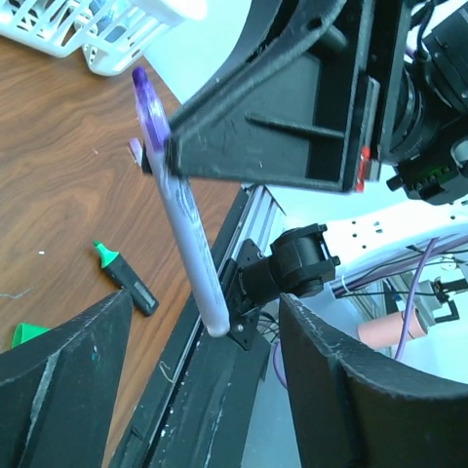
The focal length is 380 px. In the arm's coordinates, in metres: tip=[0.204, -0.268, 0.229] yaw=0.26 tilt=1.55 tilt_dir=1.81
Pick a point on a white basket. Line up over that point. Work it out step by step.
White basket: at (113, 31)
Where the gripper would land: (203, 299)
Offset right in the image ≈ -0.040 m
Offset up in the image ≈ 0.419 m
Image right, in the arm's axes = (cos(yaw), sin(yaw)) = (cos(0.26), sin(0.26)) = (0.966, 0.257)
Image up, in the arm's axes = (-sin(yaw), cos(yaw)) = (-0.257, 0.966)
Move = offset right * image right + offset up * image up = -0.040 * (0.966, 0.257) + 0.419 * (-0.257, 0.966) = (-0.146, 0.394) m
Target = tip + move = (0.204, -0.268) + (-0.146, 0.394) = (0.058, 0.126) m
Distance to move = sqrt((-0.146)^2 + 0.394^2) = 0.420 m
Lined up before the move (within 0.02 m)? 0.420 >= 0.02, so no
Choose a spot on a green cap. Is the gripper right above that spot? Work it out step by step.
Green cap: at (108, 255)
Where the gripper would land: (203, 299)
Offset right in the image ≈ 0.058 m, after correcting for the viewing angle (in raw pixels, the point is left of the landing spot)
Offset up in the image ≈ 0.161 m
Image right, in the arm's axes = (cos(yaw), sin(yaw)) = (cos(0.26), sin(0.26)) = (0.966, 0.257)
Image up, in the arm's axes = (-sin(yaw), cos(yaw)) = (-0.257, 0.966)
Move = offset right * image right + offset up * image up = 0.058 * (0.966, 0.257) + 0.161 * (-0.257, 0.966) = (0.015, 0.170) m
Target = tip + move = (0.204, -0.268) + (0.015, 0.170) = (0.219, -0.098) m
Distance to move = sqrt(0.015^2 + 0.170^2) = 0.171 m
Lined up (within 0.02 m)? 0.171 >= 0.02, so no
